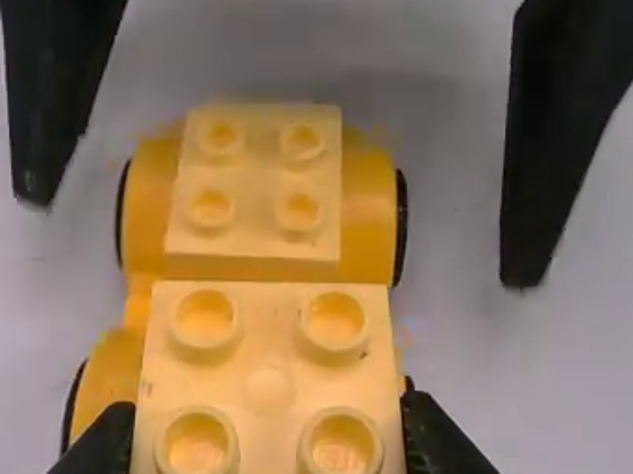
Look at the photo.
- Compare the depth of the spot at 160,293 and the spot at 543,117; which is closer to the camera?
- The spot at 160,293.
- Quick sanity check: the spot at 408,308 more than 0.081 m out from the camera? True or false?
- True.
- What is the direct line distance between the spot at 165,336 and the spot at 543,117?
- 0.079 m.
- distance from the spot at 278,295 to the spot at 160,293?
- 0.016 m.
